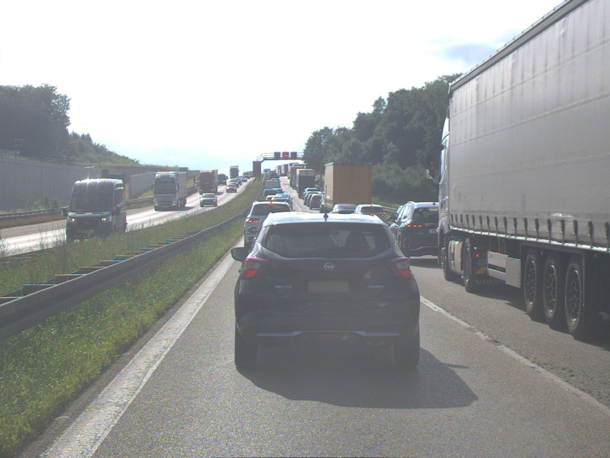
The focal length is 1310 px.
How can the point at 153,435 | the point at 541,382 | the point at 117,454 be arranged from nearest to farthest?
the point at 117,454 < the point at 153,435 < the point at 541,382

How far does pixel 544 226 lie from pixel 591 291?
6.98 feet

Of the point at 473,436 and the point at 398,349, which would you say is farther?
the point at 398,349

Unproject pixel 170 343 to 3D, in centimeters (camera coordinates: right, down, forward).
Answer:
(-151, 128, 1469)

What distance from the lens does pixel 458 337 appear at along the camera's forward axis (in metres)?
15.4

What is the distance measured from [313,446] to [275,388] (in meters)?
2.61

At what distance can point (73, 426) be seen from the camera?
9151mm

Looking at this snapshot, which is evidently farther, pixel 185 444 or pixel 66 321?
pixel 66 321

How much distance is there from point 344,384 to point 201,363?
1928mm

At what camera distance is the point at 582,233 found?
15.0 metres

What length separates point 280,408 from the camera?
1002 cm

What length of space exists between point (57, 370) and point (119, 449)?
2172mm

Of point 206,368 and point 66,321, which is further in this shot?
point 66,321

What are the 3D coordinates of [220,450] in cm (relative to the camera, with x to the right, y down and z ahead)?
(-54, 139, 828)

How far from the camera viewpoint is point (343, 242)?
1171 centimetres

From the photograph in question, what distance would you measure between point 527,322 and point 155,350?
589 cm

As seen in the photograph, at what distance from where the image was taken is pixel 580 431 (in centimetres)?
899

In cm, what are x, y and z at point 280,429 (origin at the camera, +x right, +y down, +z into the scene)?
(-17, 137, 898)

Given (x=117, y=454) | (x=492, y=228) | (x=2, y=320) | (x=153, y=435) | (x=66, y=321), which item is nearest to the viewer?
(x=117, y=454)

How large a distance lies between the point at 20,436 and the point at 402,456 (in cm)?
240

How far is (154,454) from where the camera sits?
808 cm

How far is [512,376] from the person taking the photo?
11872mm

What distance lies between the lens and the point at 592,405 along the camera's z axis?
33.5ft
